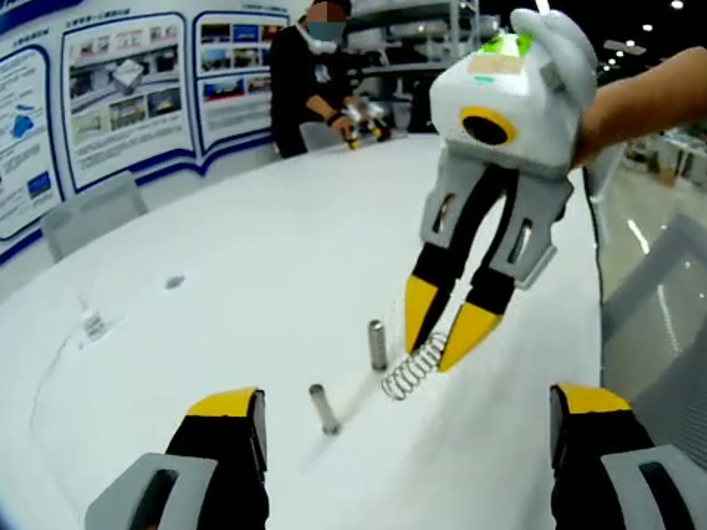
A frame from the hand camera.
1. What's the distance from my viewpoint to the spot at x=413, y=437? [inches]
8.9 in
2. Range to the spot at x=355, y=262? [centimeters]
48.1 cm
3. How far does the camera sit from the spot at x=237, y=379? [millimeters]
300 mm
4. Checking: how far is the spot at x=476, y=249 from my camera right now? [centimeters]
47.6 cm
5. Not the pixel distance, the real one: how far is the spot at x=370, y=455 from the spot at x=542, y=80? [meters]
0.270 m
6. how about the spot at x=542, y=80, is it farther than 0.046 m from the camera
yep
